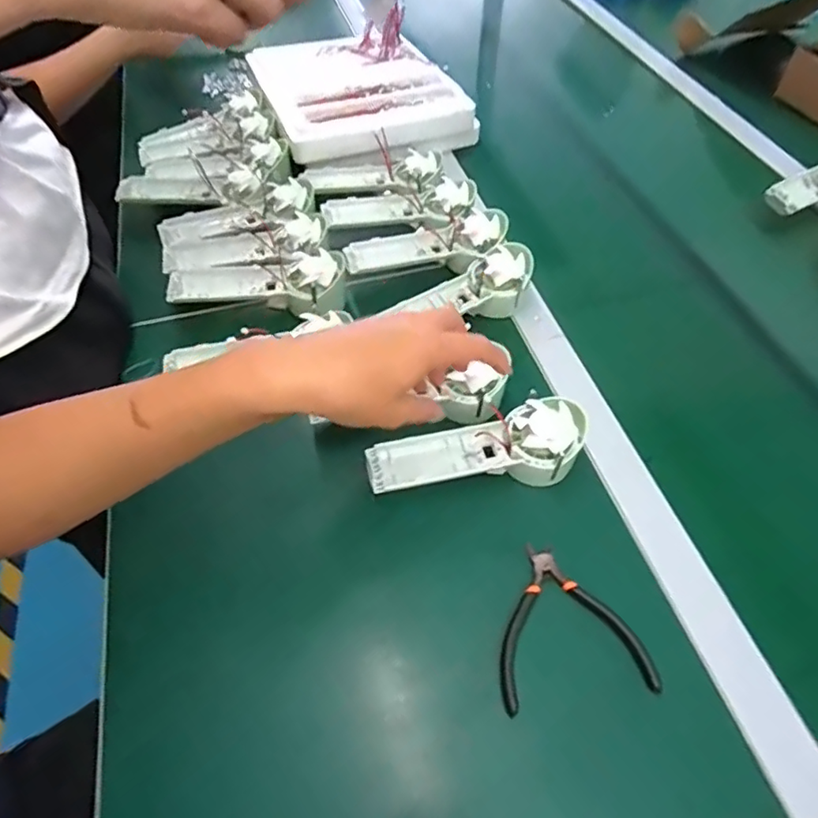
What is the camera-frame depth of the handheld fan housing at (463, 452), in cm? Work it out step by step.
Edges: (365, 463), (585, 437)
Real size across the view ≈ 18.1 cm
Size in the image = √((585 - 365)² + (463 - 437)²) = 222 px
Focal length ≈ 560 px
Distance from the camera = focal length · real size / size in the image = 560 · 18.1 / 222 = 45.7 cm
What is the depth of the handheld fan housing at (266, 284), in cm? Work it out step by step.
Edges: (167, 301), (345, 281)
Real size across the view ≈ 18.7 cm
Size in the image = √((345 - 167)² + (301 - 281)²) = 179 px
Distance from the camera = focal length · real size / size in the image = 560 · 18.7 / 179 = 58.5 cm
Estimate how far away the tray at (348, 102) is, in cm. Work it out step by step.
Edges: (273, 112), (464, 91)
Real size across the view ≈ 27.0 cm
Size in the image = √((464 - 273)² + (112 - 91)²) = 192 px
Distance from the camera = focal length · real size / size in the image = 560 · 27.0 / 192 = 78.8 cm
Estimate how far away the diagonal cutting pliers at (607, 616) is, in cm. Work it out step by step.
Edges: (528, 547), (659, 693)
Real size across the view ≈ 14.0 cm
Size in the image = √((659 - 528)² + (693 - 547)²) = 196 px
Distance from the camera = focal length · real size / size in the image = 560 · 14.0 / 196 = 40.0 cm
